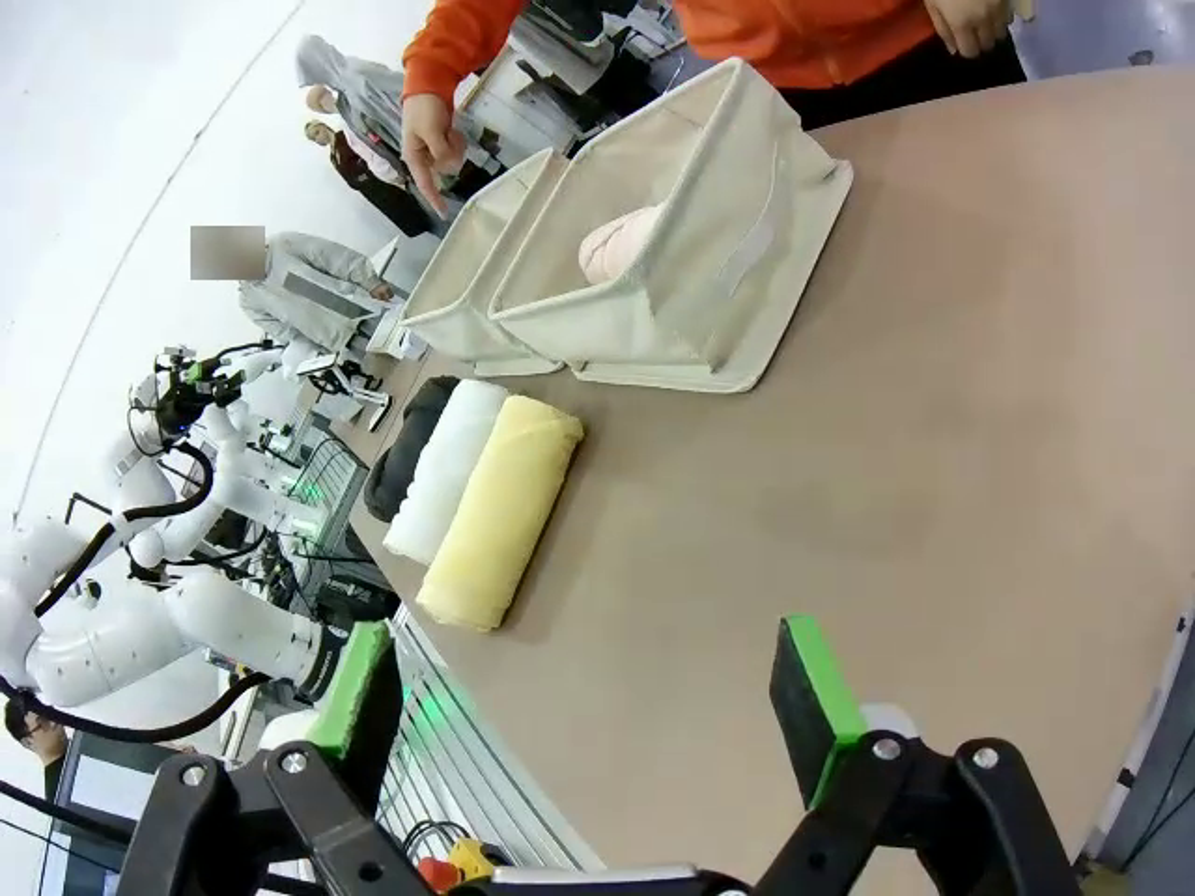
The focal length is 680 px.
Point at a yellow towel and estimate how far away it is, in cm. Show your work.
Pixel: (516, 480)
Endpoints: (453, 621), (550, 407)
Apparent size = sqrt((550 - 453)**2 + (621 - 407)**2) = 235 px
Physical size ~ 20.4 cm
Depth = focal length * physical size / apparent size = 680 * 20.4 / 235 = 59.0 cm
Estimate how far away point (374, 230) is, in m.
5.000
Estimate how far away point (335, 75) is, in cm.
227.5
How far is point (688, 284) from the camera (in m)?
0.423
